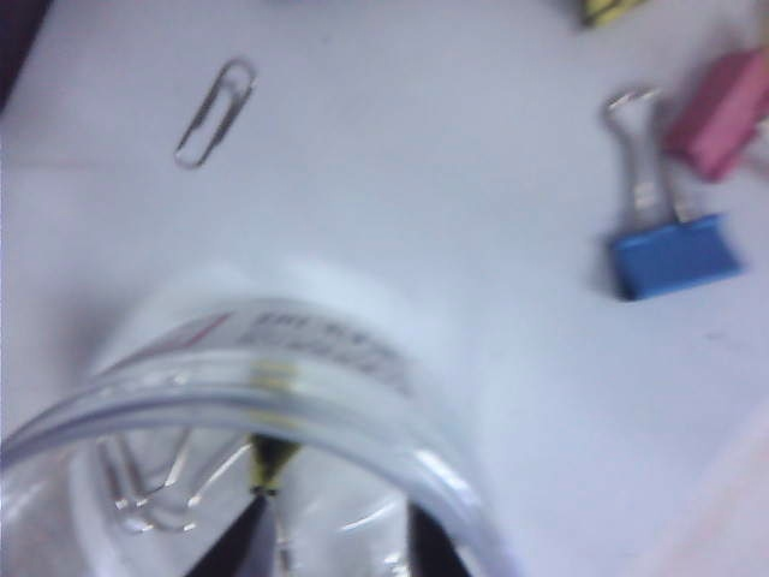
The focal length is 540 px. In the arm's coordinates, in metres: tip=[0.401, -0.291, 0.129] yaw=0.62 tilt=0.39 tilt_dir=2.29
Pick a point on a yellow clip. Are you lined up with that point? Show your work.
Yellow clip: pixel (272, 463)
Where the gripper would land: (362, 430)
Offset right in the image ~ -0.023 m
Offset up in the image ~ -0.012 m
Image right, in the arm's axes = (cos(yaw), sin(yaw)) = (cos(0.62), sin(0.62)) = (0.814, 0.581)
Image up, in the arm's axes = (-sin(yaw), cos(yaw)) = (-0.581, 0.814)
Move = offset right * image right + offset up * image up = -0.023 * (0.814, 0.581) + (-0.012) * (-0.581, 0.814) = (-0.012, -0.023) m
New position = tip + move = (0.401, -0.291) + (-0.012, -0.023) = (0.389, -0.314) m
Distance to move = sqrt((-0.012)**2 + (-0.023)**2) = 0.026 m
Lined up (within 0.02 m)? 0.026 >= 0.02, so no
